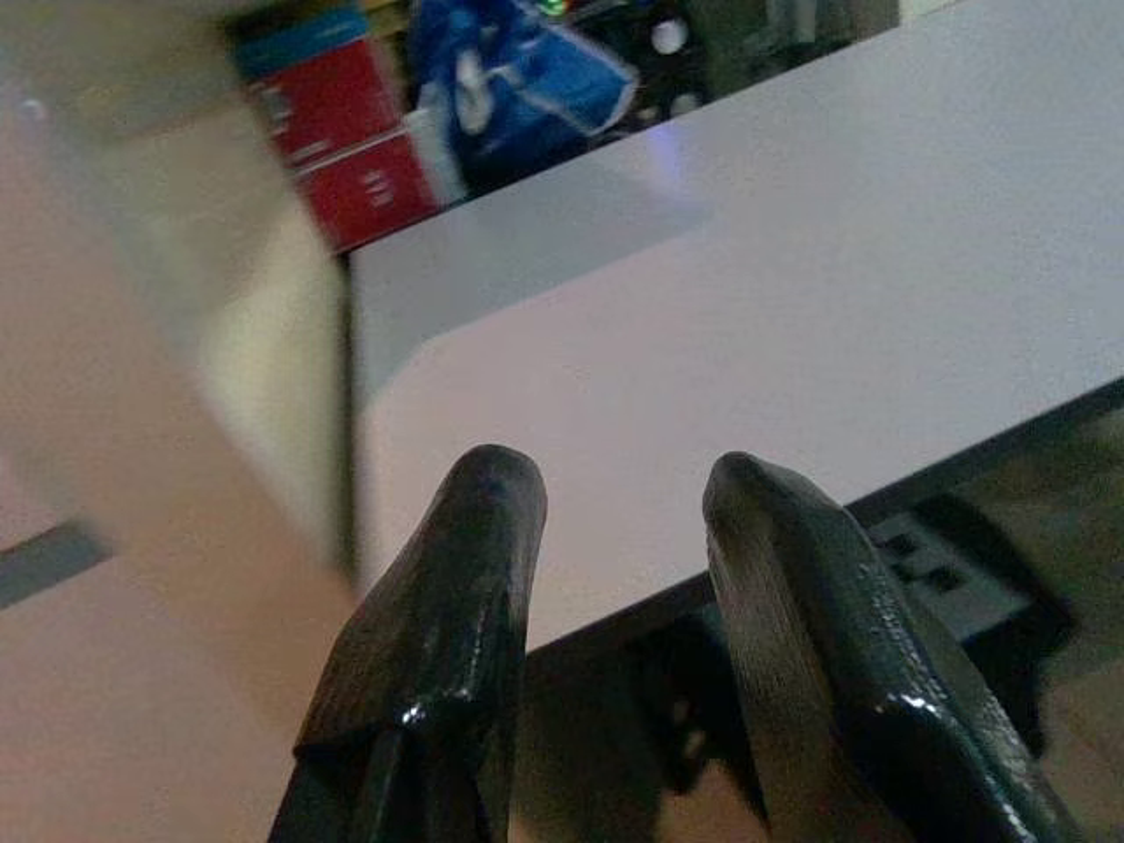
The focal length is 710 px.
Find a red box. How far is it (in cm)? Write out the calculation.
Location: (369, 192)
Endpoints: (315, 213), (420, 168)
Span in the image = √((420 − 315)² + (213 − 168)²) = 114 px
True span ≈ 13.6 cm
Distance = focal length × true span / span in the image = 710 × 13.6 / 114 = 84.7 cm
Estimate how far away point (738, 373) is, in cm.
34.7
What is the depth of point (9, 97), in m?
0.30
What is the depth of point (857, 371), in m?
0.32
